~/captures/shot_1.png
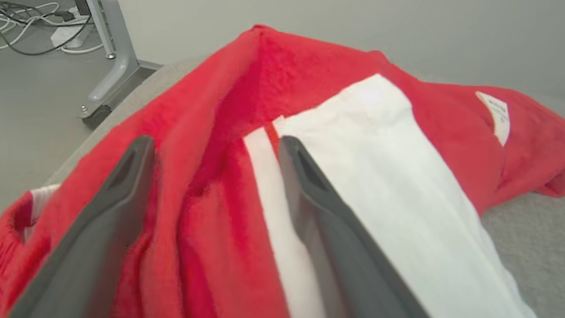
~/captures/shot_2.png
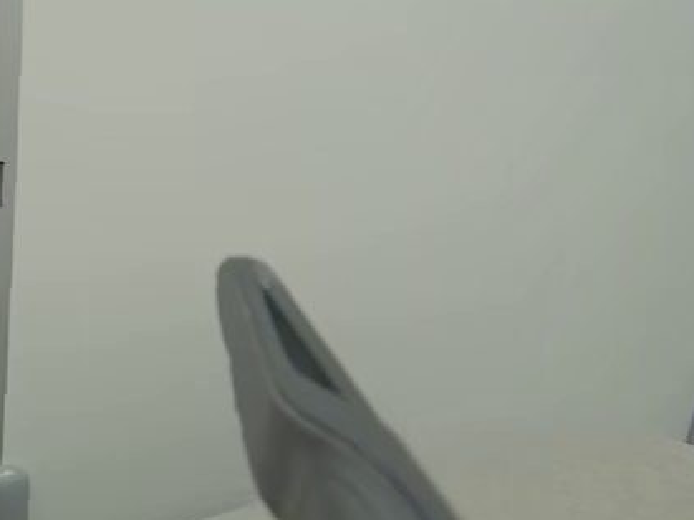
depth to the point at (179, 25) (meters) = 0.599
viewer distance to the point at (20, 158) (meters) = 0.551
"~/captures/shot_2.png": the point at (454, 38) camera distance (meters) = 0.780
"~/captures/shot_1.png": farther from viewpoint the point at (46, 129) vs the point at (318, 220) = point at (46, 129)
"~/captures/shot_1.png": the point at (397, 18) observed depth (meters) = 0.503
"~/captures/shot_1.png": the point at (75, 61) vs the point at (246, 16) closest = point at (246, 16)
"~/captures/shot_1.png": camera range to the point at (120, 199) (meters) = 0.073
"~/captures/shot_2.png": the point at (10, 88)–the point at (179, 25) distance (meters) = 0.140
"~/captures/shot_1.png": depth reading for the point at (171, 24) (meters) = 0.634
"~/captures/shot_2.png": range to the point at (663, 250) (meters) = 1.097
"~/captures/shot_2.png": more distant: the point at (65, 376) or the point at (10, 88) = point at (65, 376)
